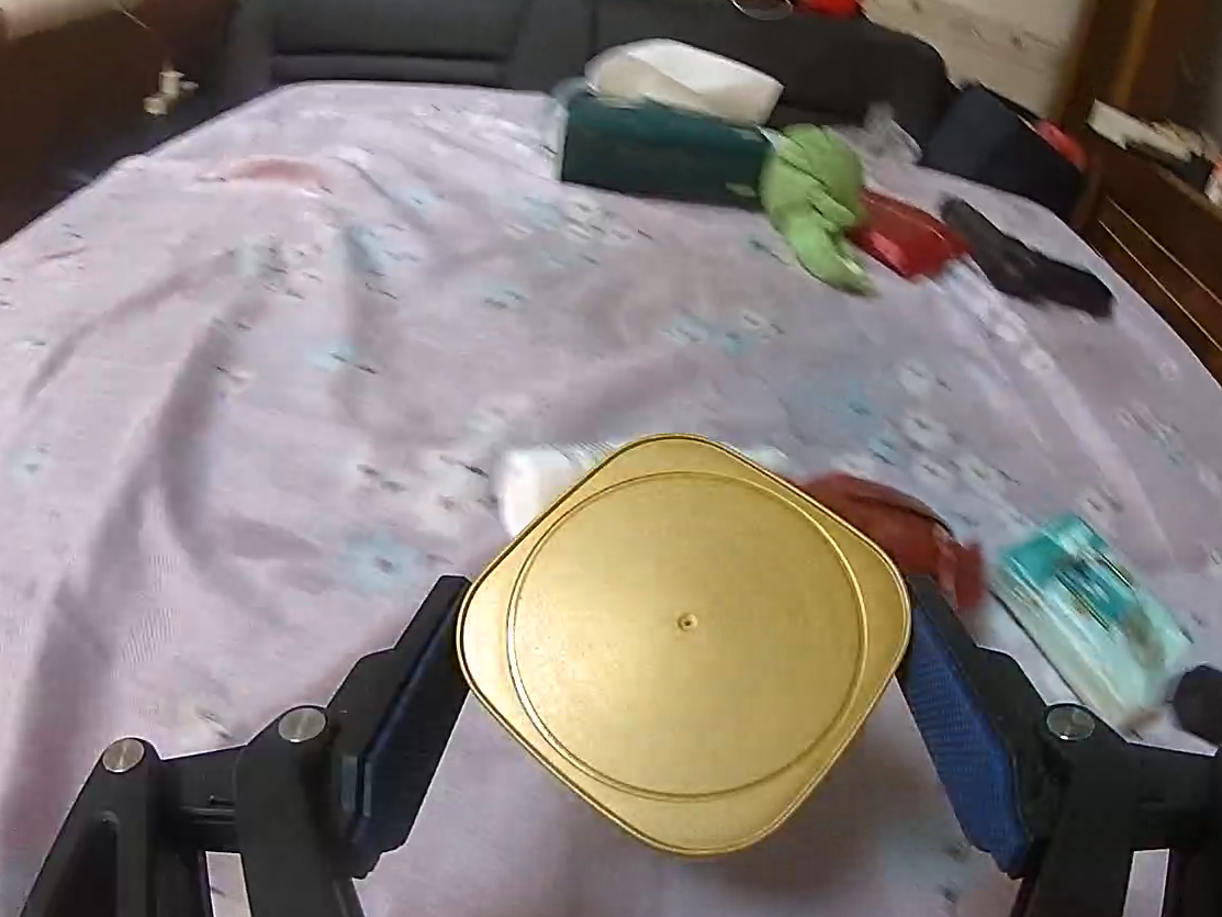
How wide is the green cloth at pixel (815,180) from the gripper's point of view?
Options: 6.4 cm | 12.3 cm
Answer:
6.4 cm
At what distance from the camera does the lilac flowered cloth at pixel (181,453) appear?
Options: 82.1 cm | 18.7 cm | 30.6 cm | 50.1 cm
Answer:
18.7 cm
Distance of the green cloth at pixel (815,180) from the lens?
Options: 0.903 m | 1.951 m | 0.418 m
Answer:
0.418 m
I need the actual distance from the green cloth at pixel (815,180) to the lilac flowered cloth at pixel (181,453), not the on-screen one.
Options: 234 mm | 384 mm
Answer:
384 mm
